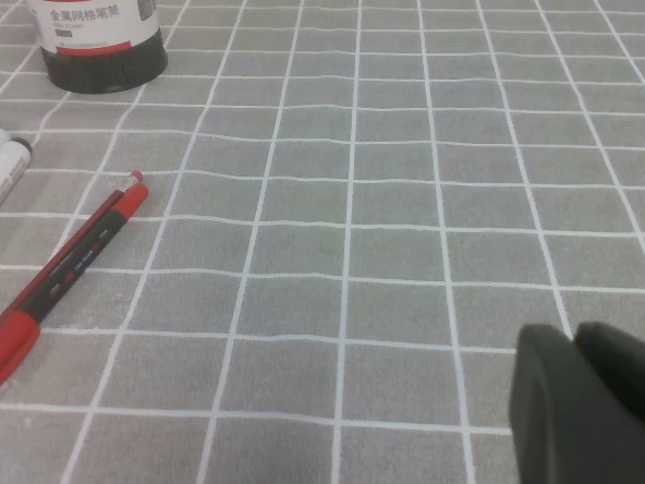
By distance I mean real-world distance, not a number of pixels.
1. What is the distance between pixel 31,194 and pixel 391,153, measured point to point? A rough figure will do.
20 cm
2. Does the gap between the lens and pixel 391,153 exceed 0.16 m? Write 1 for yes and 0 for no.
1
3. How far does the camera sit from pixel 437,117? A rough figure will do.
41 cm
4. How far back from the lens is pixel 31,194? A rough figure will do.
36 cm
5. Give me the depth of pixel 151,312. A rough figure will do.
29 cm
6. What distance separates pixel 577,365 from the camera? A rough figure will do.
10 cm
